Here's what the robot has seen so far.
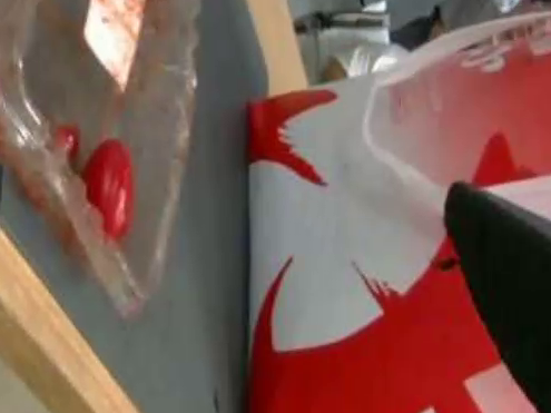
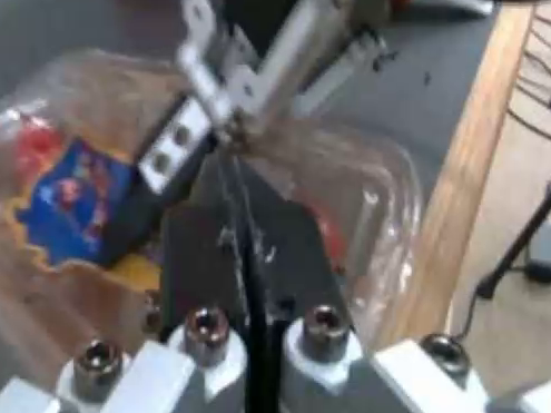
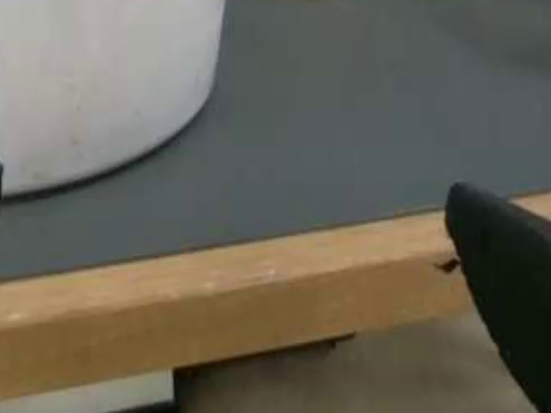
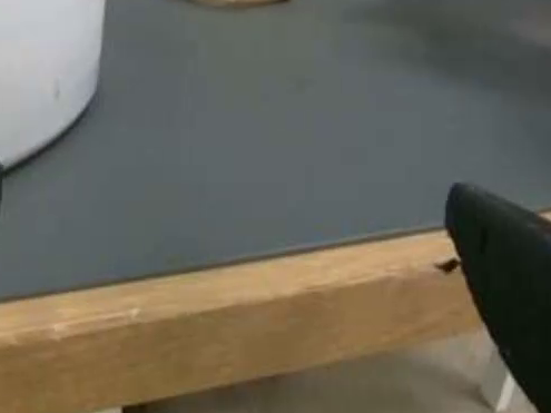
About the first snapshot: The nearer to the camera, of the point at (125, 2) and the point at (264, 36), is the point at (125, 2).
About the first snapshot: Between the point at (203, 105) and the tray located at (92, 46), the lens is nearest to the tray located at (92, 46).
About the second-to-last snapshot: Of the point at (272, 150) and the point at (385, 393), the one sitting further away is the point at (385, 393).
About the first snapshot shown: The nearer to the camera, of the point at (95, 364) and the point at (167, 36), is the point at (95, 364).
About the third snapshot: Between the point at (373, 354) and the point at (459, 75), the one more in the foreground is the point at (459, 75).
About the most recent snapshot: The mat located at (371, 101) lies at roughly 26 centimeters from the camera.
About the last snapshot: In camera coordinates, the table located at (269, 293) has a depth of 15 centimeters.
